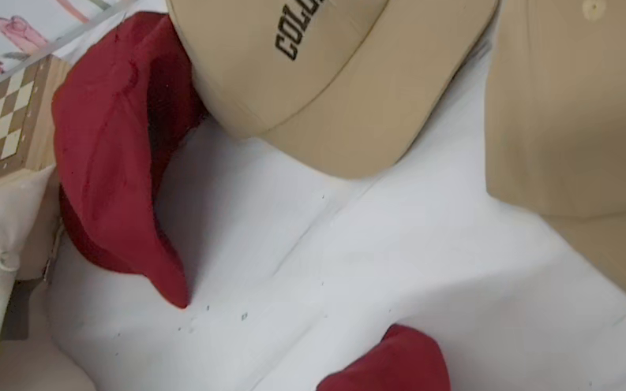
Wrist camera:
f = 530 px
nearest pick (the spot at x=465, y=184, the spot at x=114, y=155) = spot at x=465, y=184
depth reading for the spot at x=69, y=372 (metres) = 0.431
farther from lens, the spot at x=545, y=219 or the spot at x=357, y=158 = spot at x=357, y=158
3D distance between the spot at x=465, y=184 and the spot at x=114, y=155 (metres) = 0.204
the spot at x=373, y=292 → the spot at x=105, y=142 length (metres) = 0.175
